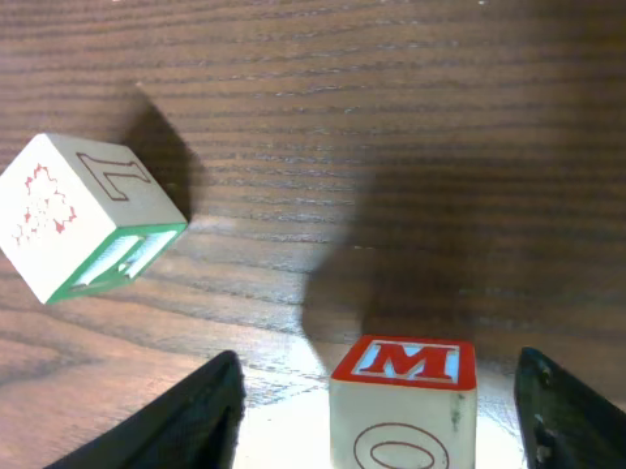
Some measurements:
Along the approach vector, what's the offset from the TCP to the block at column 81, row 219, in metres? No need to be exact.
About 0.02 metres, forward only.
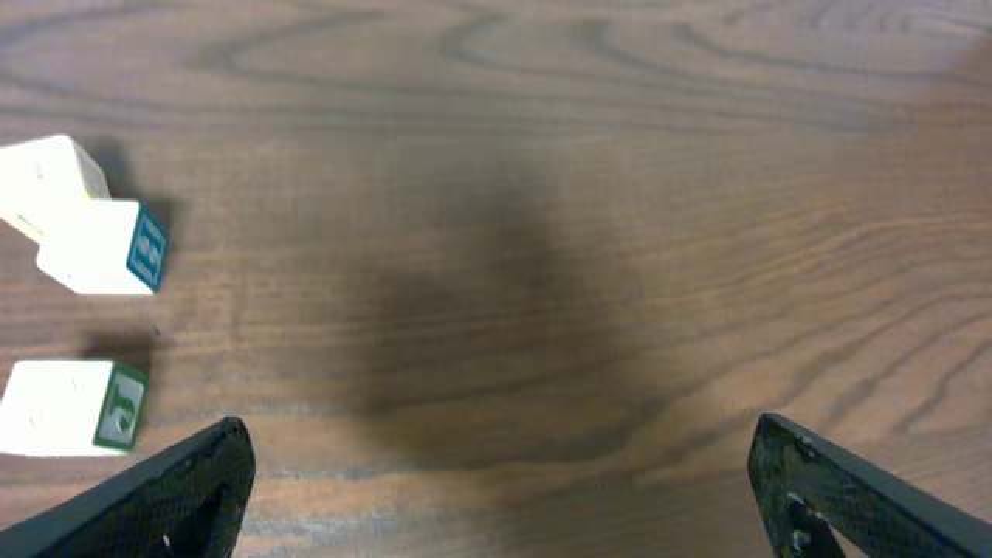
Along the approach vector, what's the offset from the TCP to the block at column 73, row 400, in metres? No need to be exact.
About 0.07 metres, forward only.
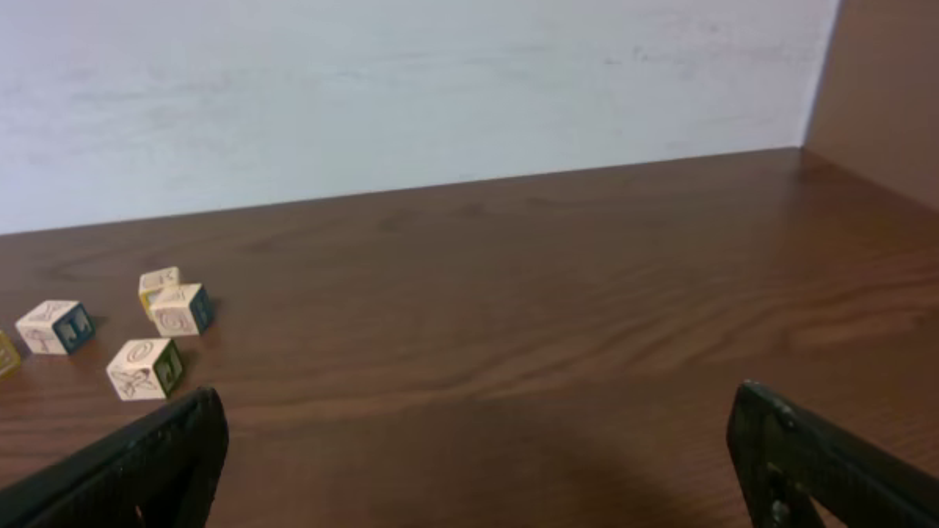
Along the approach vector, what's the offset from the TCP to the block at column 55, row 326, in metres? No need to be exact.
About 0.24 metres, forward only.
